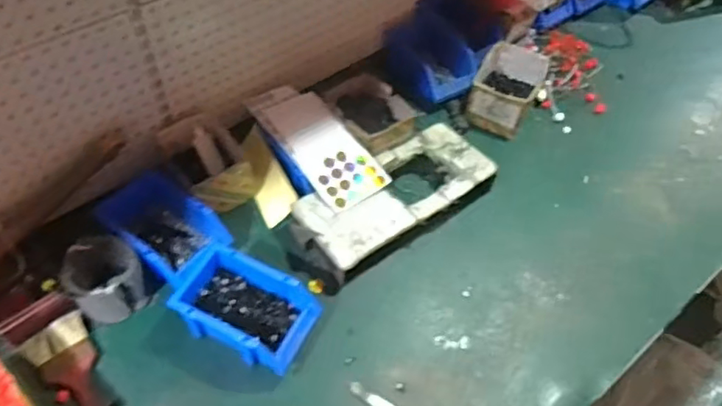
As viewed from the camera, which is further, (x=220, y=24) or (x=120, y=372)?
(x=220, y=24)

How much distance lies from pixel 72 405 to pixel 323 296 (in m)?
0.367

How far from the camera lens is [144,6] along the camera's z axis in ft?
2.653

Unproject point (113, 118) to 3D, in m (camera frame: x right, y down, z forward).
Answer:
(-0.380, -0.129, 0.897)

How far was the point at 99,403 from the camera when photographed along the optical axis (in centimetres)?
78.6

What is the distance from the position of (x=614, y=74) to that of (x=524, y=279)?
0.604 metres

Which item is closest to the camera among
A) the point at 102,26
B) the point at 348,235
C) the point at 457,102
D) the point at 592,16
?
the point at 102,26

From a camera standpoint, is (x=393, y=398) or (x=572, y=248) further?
(x=572, y=248)

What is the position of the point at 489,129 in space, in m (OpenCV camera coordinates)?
(0.249, -0.142, 1.132)

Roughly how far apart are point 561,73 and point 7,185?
1018mm

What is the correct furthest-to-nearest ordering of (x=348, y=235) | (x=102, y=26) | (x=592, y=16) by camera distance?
(x=592, y=16) > (x=348, y=235) > (x=102, y=26)

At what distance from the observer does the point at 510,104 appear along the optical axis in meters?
1.070

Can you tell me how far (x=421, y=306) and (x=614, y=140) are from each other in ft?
1.830

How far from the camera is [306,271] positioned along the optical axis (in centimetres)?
93.4

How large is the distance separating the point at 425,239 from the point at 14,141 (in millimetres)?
629

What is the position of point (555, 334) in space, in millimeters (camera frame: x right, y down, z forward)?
(291, 197, 873)

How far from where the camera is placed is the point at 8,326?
788mm

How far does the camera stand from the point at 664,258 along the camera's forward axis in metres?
0.927

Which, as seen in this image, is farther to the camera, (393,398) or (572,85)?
(572,85)

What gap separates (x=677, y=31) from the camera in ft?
4.530

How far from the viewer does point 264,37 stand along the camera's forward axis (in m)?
0.998

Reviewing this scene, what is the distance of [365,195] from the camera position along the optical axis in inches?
36.80

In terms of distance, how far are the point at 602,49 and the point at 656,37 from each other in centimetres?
15.1
